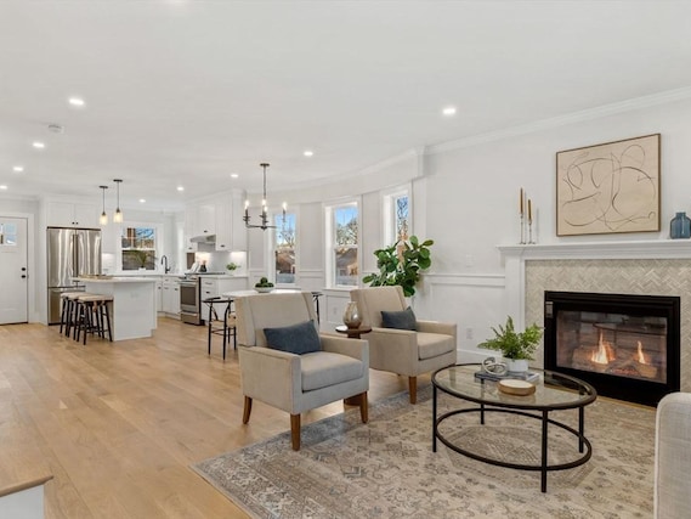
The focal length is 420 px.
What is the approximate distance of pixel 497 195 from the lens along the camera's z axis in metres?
4.66

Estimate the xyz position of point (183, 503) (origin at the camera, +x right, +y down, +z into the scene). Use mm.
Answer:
(-799, 1205, 2056)

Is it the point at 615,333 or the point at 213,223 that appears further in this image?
the point at 213,223

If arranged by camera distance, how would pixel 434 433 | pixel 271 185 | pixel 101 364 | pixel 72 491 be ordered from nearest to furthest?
1. pixel 72 491
2. pixel 434 433
3. pixel 101 364
4. pixel 271 185

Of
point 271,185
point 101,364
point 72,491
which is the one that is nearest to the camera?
point 72,491

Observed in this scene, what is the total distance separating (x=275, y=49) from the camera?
109 inches

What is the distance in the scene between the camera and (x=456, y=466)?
249 centimetres

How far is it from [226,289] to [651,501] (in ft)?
22.4

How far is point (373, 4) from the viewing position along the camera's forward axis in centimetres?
232

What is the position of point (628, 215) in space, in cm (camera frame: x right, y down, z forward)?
(246, -38, 377)

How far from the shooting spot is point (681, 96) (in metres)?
3.55

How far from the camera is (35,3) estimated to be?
2230 mm

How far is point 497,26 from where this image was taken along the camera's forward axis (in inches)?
101

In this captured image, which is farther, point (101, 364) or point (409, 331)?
point (101, 364)

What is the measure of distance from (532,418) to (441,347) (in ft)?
2.99

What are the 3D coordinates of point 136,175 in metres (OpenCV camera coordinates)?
(-3.30, -1.33, 6.55)

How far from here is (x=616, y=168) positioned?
3843 mm

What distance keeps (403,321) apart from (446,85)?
2.08 meters

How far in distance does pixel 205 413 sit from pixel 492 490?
83.7 inches

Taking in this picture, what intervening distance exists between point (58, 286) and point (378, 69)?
25.3 ft

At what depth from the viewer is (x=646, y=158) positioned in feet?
12.1

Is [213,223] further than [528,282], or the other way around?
[213,223]

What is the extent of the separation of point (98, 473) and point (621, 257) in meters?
4.24
